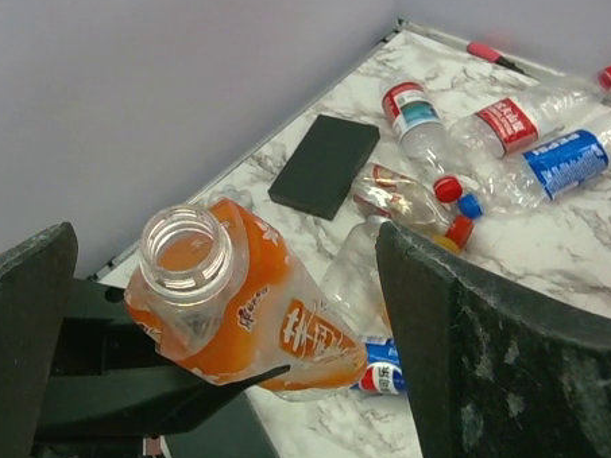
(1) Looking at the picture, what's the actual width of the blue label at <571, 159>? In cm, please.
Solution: 7.7 centimetres.
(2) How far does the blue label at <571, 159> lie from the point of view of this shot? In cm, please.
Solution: 61.1 centimetres.
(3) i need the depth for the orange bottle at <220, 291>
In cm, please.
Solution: 17.8 centimetres.
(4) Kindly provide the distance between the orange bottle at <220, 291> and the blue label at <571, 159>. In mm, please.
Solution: 585 millimetres.
